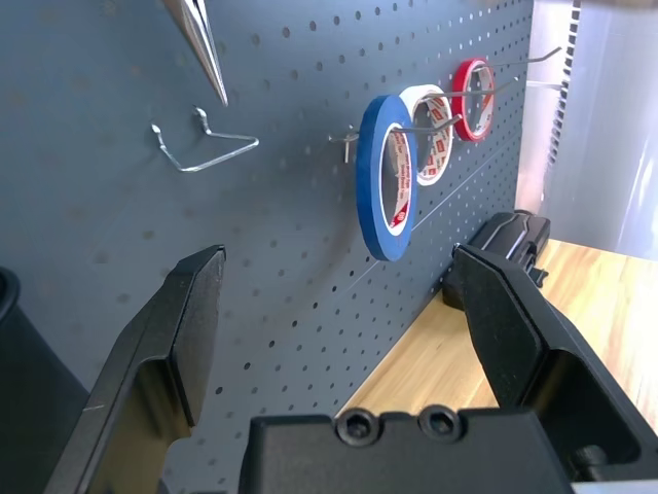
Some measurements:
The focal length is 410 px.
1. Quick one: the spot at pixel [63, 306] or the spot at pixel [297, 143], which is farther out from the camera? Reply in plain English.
the spot at pixel [297, 143]
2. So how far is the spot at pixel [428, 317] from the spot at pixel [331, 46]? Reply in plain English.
~32.8 centimetres
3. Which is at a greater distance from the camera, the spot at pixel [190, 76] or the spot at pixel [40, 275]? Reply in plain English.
Farther: the spot at pixel [190, 76]
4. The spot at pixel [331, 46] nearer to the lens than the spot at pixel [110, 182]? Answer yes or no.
no
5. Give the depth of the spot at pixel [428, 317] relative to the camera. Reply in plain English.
It's roughly 48.5 centimetres from the lens.
